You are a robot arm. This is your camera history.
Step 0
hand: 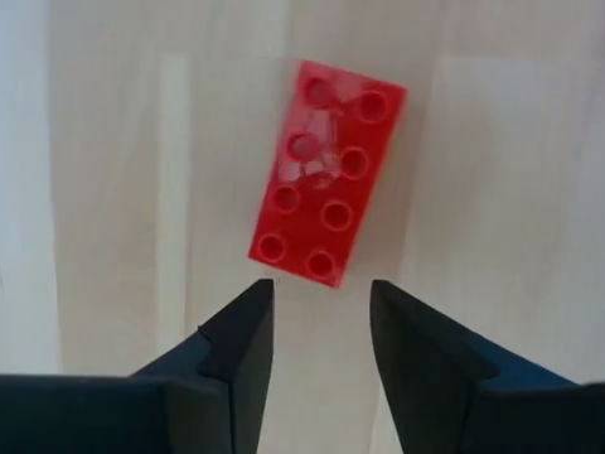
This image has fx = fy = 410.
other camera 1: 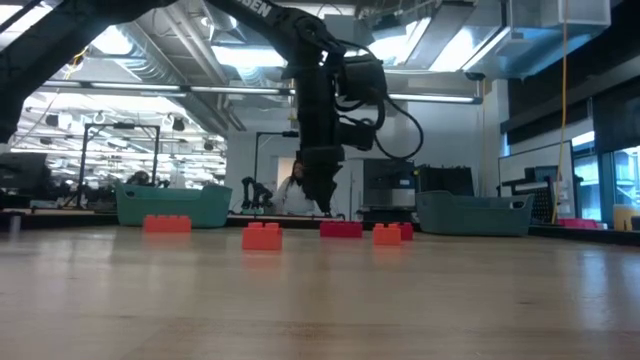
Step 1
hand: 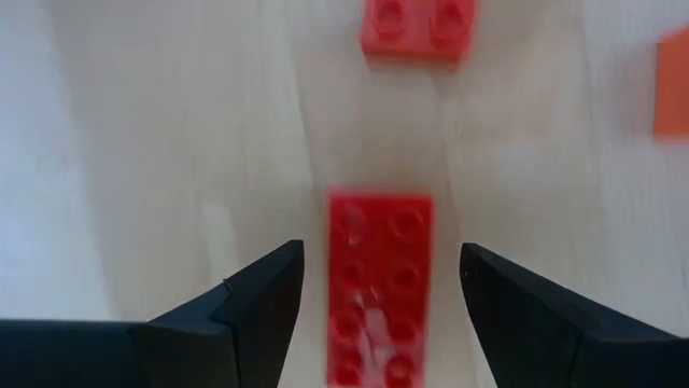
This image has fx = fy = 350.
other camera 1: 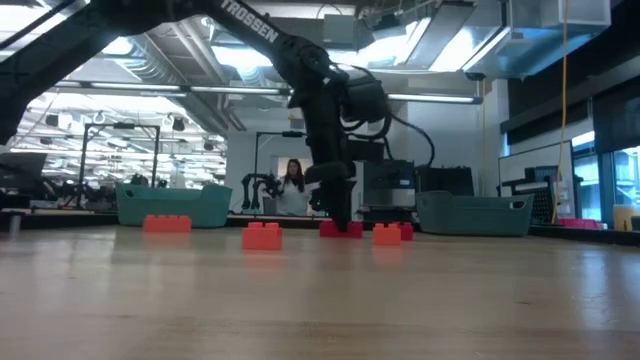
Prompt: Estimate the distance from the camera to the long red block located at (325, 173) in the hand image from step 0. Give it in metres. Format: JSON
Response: {"estimate_m": 0.12}

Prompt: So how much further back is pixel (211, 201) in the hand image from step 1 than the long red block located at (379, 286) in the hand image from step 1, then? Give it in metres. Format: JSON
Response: {"estimate_m": 0.03}

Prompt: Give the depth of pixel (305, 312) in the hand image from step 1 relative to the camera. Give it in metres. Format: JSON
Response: {"estimate_m": 0.13}

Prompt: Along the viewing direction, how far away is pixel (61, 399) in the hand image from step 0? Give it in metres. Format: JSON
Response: {"estimate_m": 0.03}

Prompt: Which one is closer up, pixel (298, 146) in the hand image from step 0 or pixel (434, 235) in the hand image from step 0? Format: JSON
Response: {"estimate": "pixel (298, 146) in the hand image from step 0"}

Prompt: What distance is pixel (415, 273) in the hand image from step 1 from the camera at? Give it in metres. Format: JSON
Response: {"estimate_m": 0.10}

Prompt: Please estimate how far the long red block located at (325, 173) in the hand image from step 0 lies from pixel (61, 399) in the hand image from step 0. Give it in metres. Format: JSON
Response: {"estimate_m": 0.09}

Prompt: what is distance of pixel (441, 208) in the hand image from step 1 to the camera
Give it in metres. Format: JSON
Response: {"estimate_m": 0.12}

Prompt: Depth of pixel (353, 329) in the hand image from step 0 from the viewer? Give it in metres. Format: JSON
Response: {"estimate_m": 0.15}

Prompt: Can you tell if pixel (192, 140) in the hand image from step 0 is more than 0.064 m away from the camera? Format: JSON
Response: {"estimate": true}

